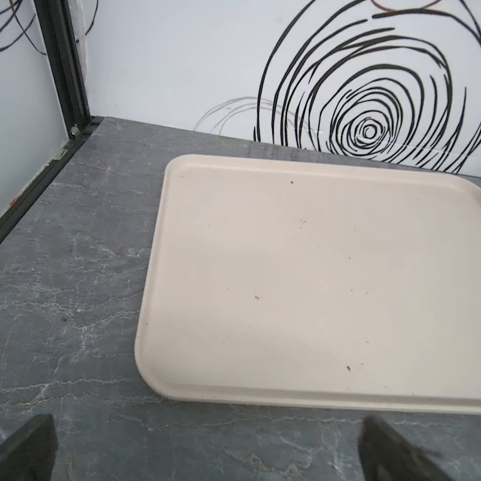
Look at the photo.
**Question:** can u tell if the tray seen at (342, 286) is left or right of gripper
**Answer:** right

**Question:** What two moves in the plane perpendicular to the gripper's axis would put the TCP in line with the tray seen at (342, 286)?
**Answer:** 4.9 inches right / 2.6 inches down

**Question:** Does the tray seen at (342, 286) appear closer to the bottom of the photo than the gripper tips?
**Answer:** no

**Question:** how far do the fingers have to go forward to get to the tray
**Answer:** 6.9 inches

